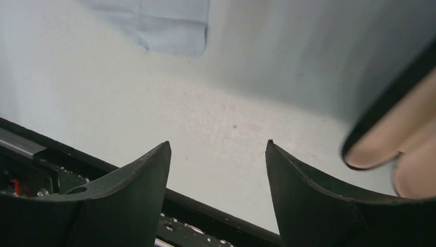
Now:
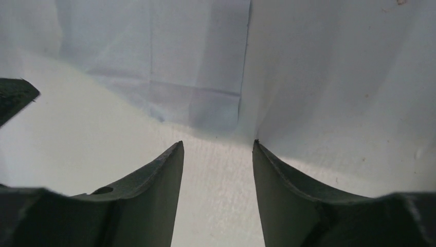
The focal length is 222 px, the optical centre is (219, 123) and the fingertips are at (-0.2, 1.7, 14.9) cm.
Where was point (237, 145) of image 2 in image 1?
[207, 71]
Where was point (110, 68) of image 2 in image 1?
[109, 4]
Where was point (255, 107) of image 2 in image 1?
[218, 33]
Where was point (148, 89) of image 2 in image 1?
[137, 21]
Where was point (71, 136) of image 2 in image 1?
[75, 69]
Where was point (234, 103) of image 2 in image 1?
[201, 31]
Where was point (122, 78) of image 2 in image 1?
[117, 13]
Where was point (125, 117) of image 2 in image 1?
[119, 47]
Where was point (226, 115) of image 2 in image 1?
[195, 42]
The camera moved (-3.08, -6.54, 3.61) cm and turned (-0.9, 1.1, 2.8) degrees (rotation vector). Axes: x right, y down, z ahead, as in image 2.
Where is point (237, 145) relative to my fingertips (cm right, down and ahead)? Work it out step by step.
Match in image 1: (207, 71)
Lens distortion: small
Corrected for the turn = (207, 71) rotated by (0.9, -1.1, -2.8) degrees = (200, 68)
Parallax in y = 68 - 145 = -77 px
Pixels from centre = 68 - 123 = -55 px
Depth = (focal length × move down - pixels from centre × move ahead) / parallax = (222 × (-6.54) - (-55) × 3.61) / (-77) = (-1451.88 - (-198.55)) / (-77) = -1253.33 / (-77) = 16.3 cm
Right of the camera = (x - centre x) × depth / focal length = (237 - 219) × 16.3 / 222 = 1.3 cm
Down from the camera = (y - centre y) × depth / focal length = (145 - 123) × 16.3 / 222 = 1.6 cm
Offset = (right, down, depth) - fingertips = (1.3, 1.6, 16.3) - (-0.2, 1.7, 14.9) = (1.5, -0.1, 1.4) cm
Between the fingers? maybe
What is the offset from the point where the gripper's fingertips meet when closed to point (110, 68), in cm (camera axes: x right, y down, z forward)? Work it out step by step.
Match in image 1: (109, 4)
Lens distortion: small
Corrected for the turn = (109, 4) rotated by (0.9, -1.1, -2.8) degrees = (97, 4)
Parallax in y = 4 - 68 = -64 px
Pixels from centre = 4 - 123 = -119 px
Depth = (focal length × move down - pixels from centre × move ahead) / parallax = (222 × (-6.54) - (-119) × 3.61) / (-64) = (-1451.88 - (-429.59)) / (-64) = -1022.29 / (-64) = 16.0 cm
Right of the camera = (x - centre x) × depth / focal length = (110 - 219) × 16.0 / 222 = -7.9 cm
Down from the camera = (y - centre y) × depth / focal length = (68 - 123) × 16.0 / 222 = -4.0 cm
Offset = (right, down, depth) - fingertips = (-7.9, -4.0, 16.0) - (-0.2, 1.7, 14.9) = (-7.7, -5.7, 1.1) cm
Between the fingers? no
